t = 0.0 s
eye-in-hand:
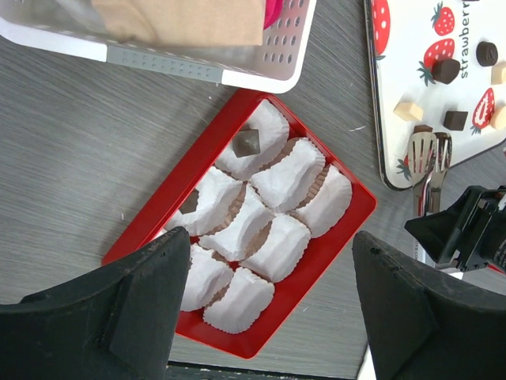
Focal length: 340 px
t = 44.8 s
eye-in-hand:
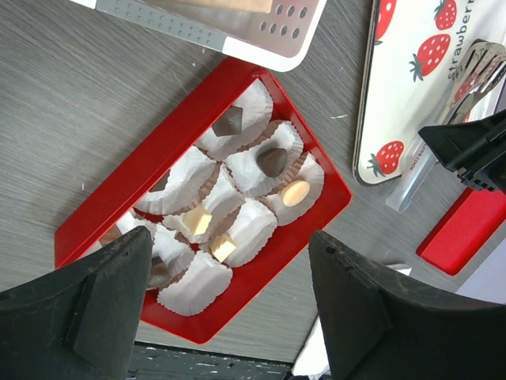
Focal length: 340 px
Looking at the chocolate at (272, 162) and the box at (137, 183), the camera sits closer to the box.
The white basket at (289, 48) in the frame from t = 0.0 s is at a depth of 11.3 inches.
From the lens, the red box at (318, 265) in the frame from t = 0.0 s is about 16.1 inches away.
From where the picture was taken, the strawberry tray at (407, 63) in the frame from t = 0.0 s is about 16.2 inches away.
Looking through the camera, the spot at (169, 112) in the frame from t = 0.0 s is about 13.2 inches away.
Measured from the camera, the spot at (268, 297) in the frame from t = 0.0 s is 17.1 inches away.
